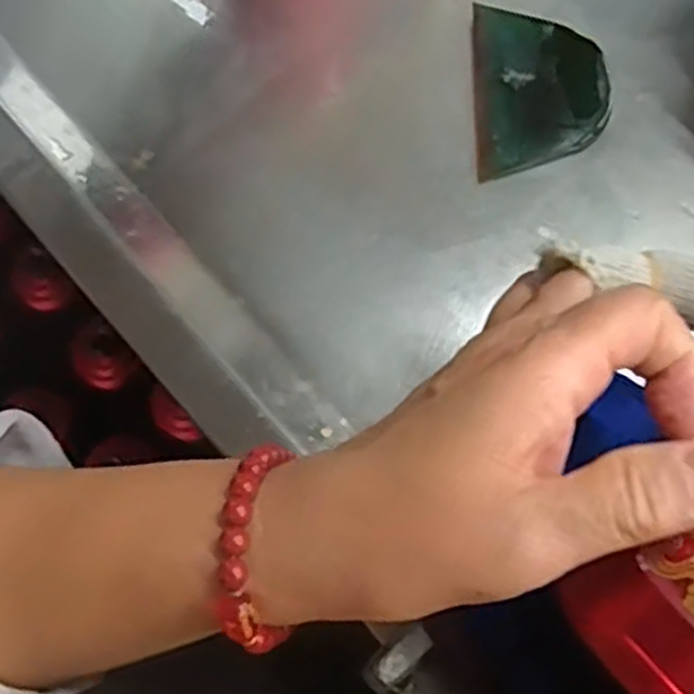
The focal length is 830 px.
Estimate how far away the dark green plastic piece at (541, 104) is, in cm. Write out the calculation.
Edges: (481, 4), (481, 183)
Actual size ≈ 7.9 cm
Apparent size = 183 - 4 = 179 px
Distance = focal length * actual size / apparent size = 830 * 7.9 / 179 = 36.6 cm
